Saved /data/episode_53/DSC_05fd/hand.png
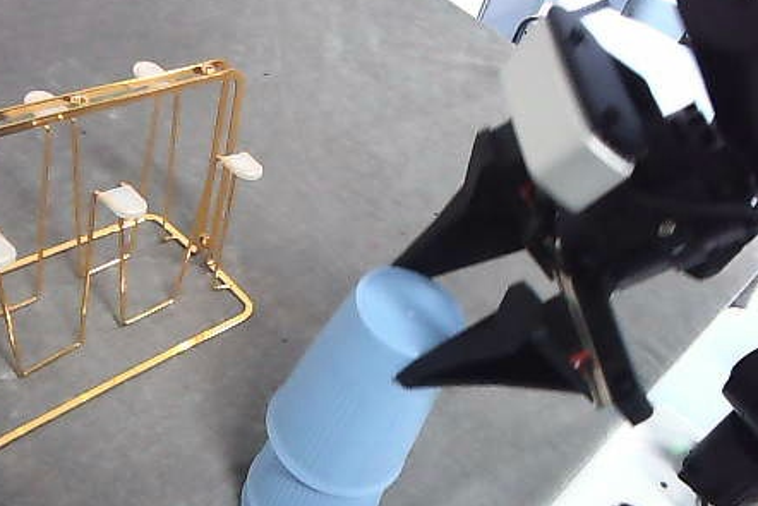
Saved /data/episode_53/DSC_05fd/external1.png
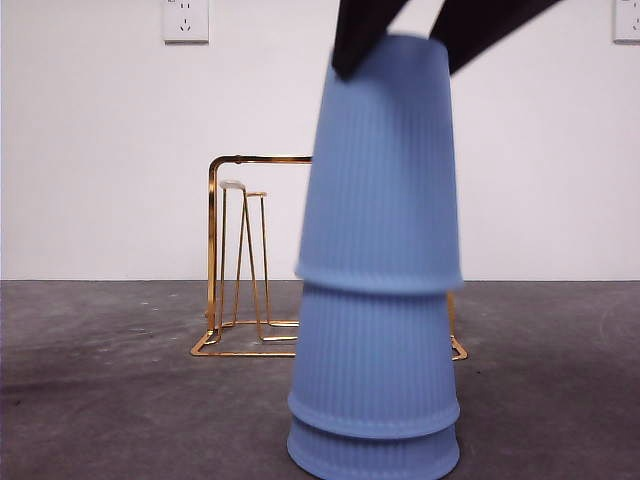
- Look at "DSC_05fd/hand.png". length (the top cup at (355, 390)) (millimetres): 127
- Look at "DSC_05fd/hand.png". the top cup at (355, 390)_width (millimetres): 66
